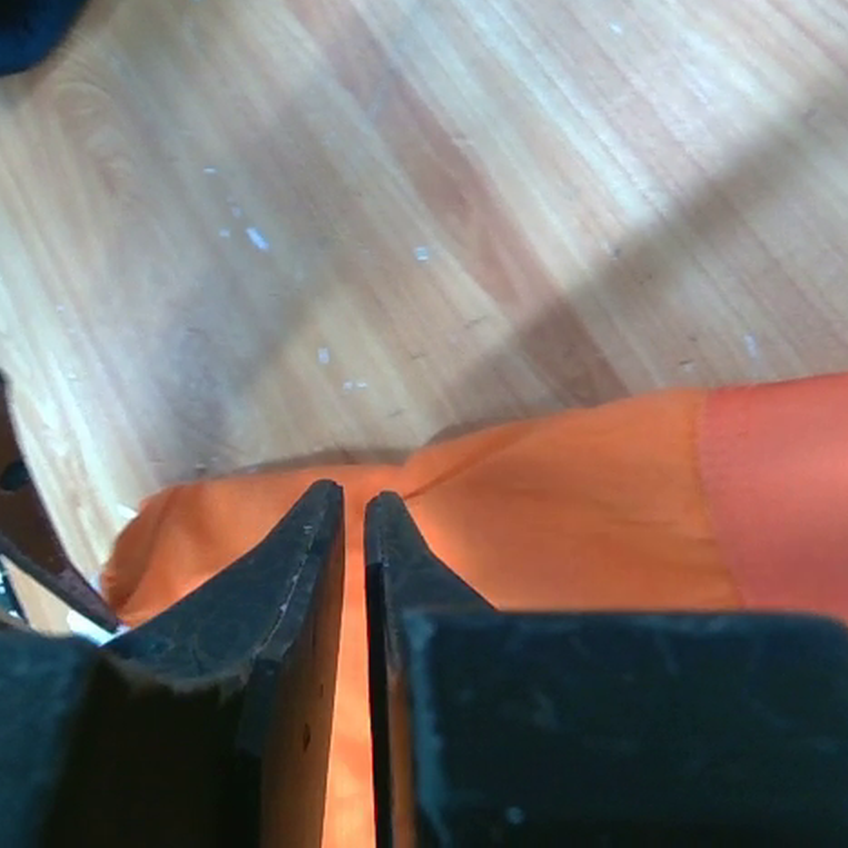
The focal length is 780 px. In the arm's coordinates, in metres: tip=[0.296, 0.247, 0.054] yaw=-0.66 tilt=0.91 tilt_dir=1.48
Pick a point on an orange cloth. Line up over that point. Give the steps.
Orange cloth: pixel (683, 498)
Going straight down, the gripper lands at: (439, 470)
Offset right in the image ≈ 0.054 m
Offset up in the image ≈ 0.002 m
Image right, in the arm's axes = (cos(yaw), sin(yaw)) = (cos(-0.66), sin(-0.66)) = (0.790, -0.613)
Image up, in the arm's axes = (-sin(yaw), cos(yaw)) = (0.613, 0.790)
Move = offset right × image right + offset up × image up = 0.054 × (0.790, -0.613) + 0.002 × (0.613, 0.790) = (0.044, -0.032) m
New position = tip + move = (0.296, 0.247) + (0.044, -0.032) = (0.340, 0.215) m
Distance to move = √(0.044² + (-0.032)²) = 0.054 m
Lined up before the move (within 0.02 m)? 0.054 ≥ 0.02, so no
